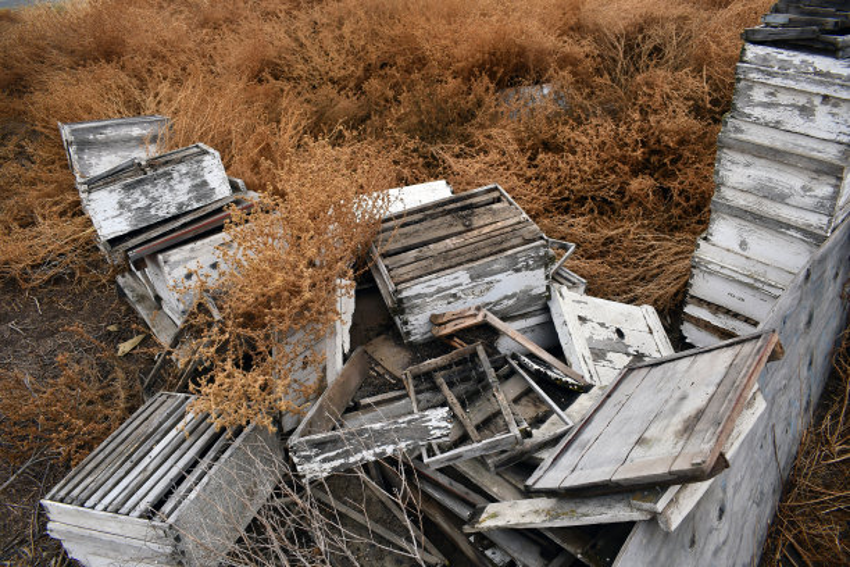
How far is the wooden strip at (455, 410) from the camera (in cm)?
271.1
